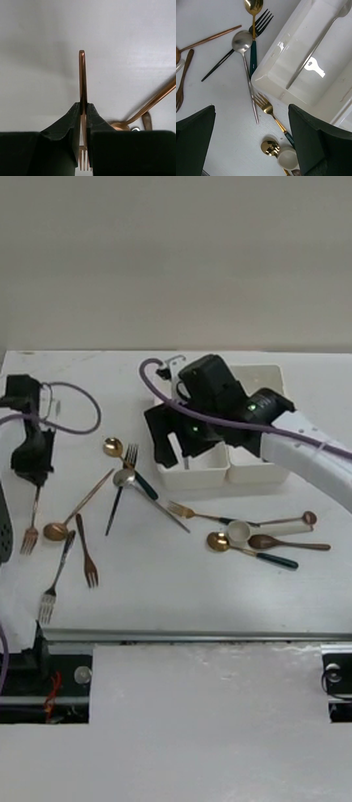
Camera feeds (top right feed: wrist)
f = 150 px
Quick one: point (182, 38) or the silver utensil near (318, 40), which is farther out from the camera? Point (182, 38) is more distant.
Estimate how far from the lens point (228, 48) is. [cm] It's about 32.4 cm away.
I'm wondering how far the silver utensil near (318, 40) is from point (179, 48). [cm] Approximately 31.8 cm.
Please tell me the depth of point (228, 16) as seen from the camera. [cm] The depth is 31.5 cm.
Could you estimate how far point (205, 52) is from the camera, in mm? It's roughly 332 mm from the lens.
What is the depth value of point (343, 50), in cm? That's 28.7 cm.
